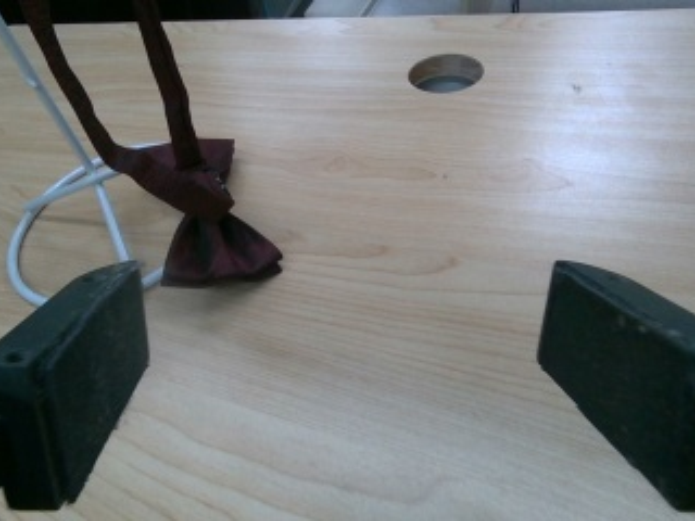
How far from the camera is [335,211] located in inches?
10.09

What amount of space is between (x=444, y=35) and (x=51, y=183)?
12.02 inches

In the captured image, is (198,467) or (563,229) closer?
(198,467)

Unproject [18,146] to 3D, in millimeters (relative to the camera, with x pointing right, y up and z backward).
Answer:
(-261, 91, -350)

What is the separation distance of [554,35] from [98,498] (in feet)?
1.248

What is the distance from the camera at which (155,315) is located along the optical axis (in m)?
0.227

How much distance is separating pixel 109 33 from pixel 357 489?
502 millimetres

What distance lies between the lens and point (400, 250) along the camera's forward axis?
0.233 meters

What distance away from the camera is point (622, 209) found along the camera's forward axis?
0.232 metres

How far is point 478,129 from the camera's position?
284mm

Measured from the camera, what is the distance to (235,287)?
0.761 ft

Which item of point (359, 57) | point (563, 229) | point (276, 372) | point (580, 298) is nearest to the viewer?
point (580, 298)

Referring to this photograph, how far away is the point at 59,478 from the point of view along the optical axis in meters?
0.062

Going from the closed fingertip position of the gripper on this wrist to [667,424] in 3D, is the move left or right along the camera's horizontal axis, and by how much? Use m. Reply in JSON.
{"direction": "right", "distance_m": 0.047}

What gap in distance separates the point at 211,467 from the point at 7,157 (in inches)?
12.27

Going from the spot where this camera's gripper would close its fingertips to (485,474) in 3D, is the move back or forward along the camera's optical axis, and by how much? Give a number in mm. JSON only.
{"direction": "forward", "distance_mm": 54}

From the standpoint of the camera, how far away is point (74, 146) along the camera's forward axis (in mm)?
246

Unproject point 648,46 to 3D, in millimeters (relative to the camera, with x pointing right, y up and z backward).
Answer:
(188, 135, -314)

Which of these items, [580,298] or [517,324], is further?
[517,324]

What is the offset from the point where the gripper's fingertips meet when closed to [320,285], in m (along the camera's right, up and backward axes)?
(-0.012, -0.006, -0.114)

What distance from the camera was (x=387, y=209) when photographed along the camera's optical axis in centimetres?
25.2

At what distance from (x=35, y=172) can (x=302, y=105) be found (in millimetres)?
200

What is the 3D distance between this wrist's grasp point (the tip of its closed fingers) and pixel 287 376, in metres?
0.099

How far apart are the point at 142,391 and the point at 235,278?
0.225 feet

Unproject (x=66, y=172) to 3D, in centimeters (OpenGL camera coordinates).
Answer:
(-19.9, 6.2, -31.7)

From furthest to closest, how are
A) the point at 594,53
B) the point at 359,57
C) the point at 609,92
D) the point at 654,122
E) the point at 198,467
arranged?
the point at 359,57 > the point at 594,53 > the point at 609,92 > the point at 654,122 > the point at 198,467

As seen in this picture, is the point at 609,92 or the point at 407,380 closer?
the point at 407,380
